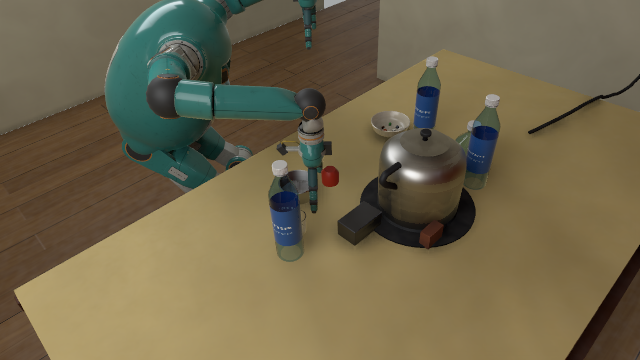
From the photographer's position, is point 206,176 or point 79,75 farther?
point 79,75

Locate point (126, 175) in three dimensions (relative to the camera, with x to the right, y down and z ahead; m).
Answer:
(-1.078, -0.025, 2.519)

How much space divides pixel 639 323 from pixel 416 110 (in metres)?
1.226

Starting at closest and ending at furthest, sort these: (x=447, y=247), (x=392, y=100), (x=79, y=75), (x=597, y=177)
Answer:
(x=447, y=247) < (x=597, y=177) < (x=392, y=100) < (x=79, y=75)

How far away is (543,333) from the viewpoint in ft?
2.963

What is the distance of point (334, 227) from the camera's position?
115.1 centimetres

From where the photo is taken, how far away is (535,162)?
4.317ft

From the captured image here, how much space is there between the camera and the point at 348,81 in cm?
324.2

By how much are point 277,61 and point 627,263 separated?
9.641 ft

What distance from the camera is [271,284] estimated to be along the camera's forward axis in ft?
3.358

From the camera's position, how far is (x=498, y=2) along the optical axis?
236.2cm

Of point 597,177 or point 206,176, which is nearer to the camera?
point 597,177

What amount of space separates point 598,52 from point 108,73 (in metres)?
2.117

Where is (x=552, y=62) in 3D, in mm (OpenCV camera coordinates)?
(1187, -600, 2308)

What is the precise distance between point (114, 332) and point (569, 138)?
4.459 ft

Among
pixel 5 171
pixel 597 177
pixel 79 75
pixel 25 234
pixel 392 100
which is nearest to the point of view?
pixel 597 177

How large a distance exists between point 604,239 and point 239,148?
131.9 centimetres

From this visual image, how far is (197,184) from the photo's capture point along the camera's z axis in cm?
165.3

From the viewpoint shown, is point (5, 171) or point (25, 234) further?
point (5, 171)

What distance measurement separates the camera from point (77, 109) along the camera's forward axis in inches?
122.19

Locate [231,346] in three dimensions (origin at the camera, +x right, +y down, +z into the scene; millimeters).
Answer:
(-178, 335, 911)

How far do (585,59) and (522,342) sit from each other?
181.2cm

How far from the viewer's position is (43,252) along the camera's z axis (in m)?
2.103
